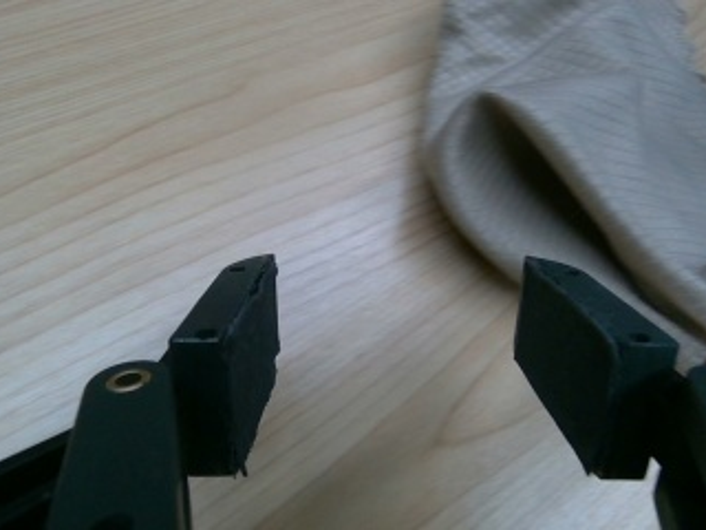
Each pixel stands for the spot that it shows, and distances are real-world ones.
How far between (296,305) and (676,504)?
3.53 inches

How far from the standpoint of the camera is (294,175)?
0.490ft

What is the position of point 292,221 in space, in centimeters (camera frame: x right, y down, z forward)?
(-1.8, -1.3, 14.1)

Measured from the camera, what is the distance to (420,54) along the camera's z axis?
186mm

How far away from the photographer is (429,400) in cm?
12.0

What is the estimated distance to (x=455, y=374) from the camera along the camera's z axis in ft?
0.41

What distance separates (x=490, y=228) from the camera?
0.388 feet

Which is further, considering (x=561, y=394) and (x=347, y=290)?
(x=347, y=290)

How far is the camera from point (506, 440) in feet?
0.39

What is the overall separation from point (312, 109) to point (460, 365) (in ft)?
0.32

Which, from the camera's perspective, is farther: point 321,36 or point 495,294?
point 321,36

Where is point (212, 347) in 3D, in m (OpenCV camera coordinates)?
(-0.020, 0.012, 0.068)

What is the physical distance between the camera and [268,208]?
0.14 meters

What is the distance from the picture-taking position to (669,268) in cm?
11.3

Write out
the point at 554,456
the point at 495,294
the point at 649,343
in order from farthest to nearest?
1. the point at 495,294
2. the point at 554,456
3. the point at 649,343

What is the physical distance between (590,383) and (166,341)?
0.310 feet
